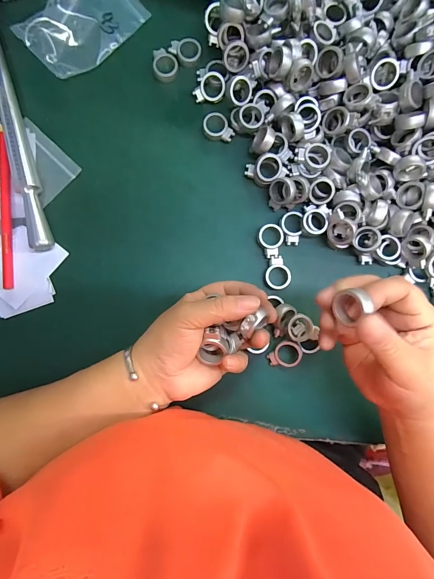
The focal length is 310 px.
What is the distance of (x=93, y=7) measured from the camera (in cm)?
31.8

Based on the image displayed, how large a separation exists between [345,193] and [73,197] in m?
0.27

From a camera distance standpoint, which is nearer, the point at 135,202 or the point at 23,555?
the point at 23,555

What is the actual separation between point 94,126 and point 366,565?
41.2 cm

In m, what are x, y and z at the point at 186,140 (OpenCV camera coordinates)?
(-0.033, -0.158, 0.326)

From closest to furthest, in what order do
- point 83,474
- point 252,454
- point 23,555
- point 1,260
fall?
point 23,555 → point 83,474 → point 252,454 → point 1,260

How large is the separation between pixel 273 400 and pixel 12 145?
35.9 cm

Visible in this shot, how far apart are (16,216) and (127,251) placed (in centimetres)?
11.5

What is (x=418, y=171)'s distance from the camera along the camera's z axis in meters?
0.29

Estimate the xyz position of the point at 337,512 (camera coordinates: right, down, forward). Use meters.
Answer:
(0.075, 0.139, 0.191)

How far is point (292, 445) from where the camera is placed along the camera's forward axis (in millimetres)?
252

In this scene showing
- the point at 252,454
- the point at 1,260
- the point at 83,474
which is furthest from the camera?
the point at 1,260

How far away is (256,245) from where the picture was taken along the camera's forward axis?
0.32m

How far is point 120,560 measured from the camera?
12.8cm

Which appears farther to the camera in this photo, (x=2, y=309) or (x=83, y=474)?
(x=2, y=309)

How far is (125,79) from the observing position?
328mm

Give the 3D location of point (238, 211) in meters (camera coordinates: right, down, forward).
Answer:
(0.022, -0.082, 0.322)

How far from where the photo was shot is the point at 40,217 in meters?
0.30

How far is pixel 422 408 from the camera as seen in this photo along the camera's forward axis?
0.715ft

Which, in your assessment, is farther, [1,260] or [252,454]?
[1,260]

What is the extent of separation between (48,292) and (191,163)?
198 millimetres

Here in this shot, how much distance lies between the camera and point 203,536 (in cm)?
14.7

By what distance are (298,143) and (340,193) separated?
0.221 ft
